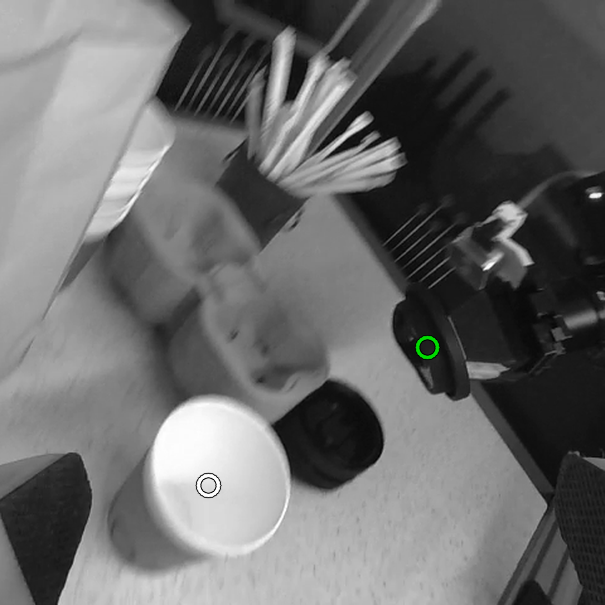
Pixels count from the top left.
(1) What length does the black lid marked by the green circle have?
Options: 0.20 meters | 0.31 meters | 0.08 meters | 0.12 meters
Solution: 0.08 meters
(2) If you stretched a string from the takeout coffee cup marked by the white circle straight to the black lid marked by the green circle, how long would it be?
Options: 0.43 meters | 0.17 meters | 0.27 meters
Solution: 0.17 meters
